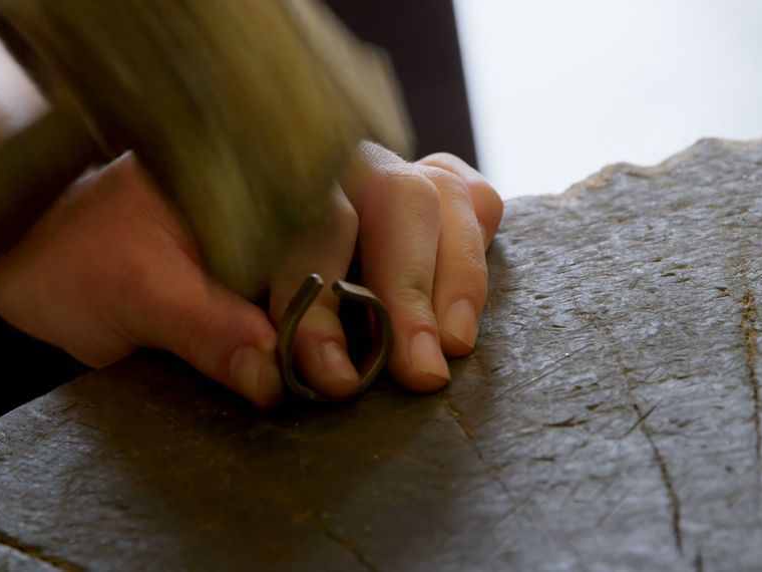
Tell me the distance from the camera to the wooden hammer handle located at (x=1, y=192).
Answer: 27.9cm
How far does pixel (x=564, y=267) lie from the point of view of this shot?
Answer: 30.5cm
Which sits further from the lens, pixel (x=712, y=194) or the curved metal piece located at (x=297, y=316)?
Answer: pixel (x=712, y=194)
Report the depth value at pixel (x=319, y=81).
Answer: 25.2cm
10cm: is pixel (x=756, y=364) farther than that from the camera? Write 1 for yes and 0 for no.
Answer: 1
